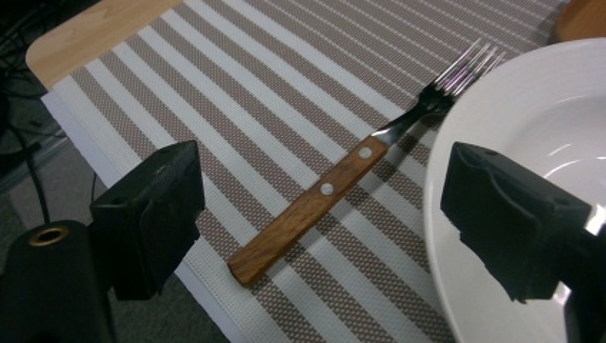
**Which is closer to where the photo was taken from, point (x=549, y=42) or point (x=499, y=187)?**
Point (x=499, y=187).

**Compute the depth of point (x=453, y=243) in camera coordinates.**
Around 126 millimeters.

**Locate a wooden-handled fork and estimate the distance from the camera (mm).**
(x=313, y=205), 160 millimeters

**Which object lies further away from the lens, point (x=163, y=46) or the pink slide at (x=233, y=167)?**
Can't see any pink slide.

